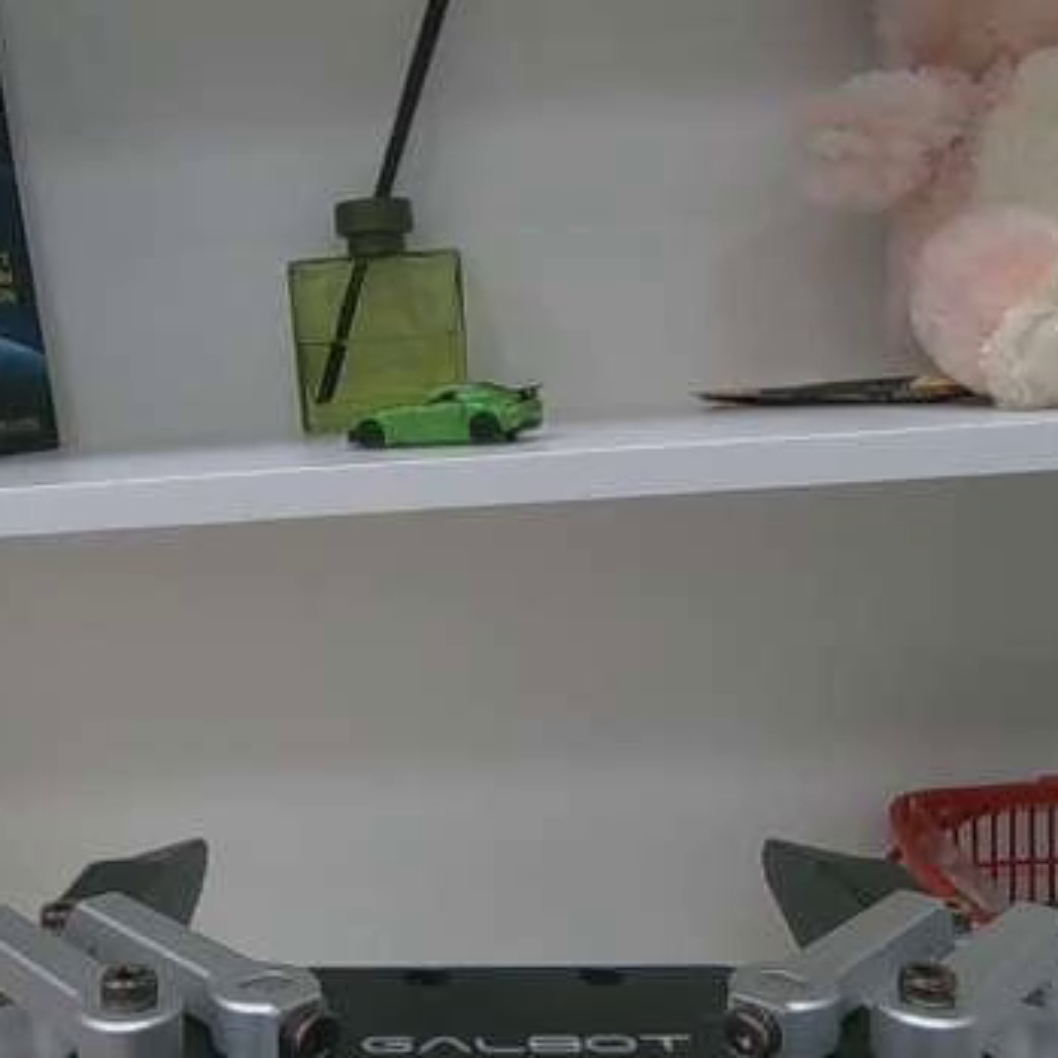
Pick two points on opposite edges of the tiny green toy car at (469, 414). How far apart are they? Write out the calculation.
True size ≈ 7.5 cm
Edge pixels: (355, 419), (540, 412)
Size in pixels = sqrt((540 - 355)^2 + (419 - 412)^2) = 185 px
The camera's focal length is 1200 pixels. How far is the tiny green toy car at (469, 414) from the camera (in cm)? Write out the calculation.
Depth = focal length * true size / size in pixels = 1200 * 7.5 / 185 = 48.6 cm
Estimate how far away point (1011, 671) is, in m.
0.677
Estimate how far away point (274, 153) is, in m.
0.638
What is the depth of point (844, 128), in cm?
52.3
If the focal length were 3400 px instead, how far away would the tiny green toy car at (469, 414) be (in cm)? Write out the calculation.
Depth = focal length * true size / size in pixels = 3400 * 7.5 / 185 = 137.8 cm
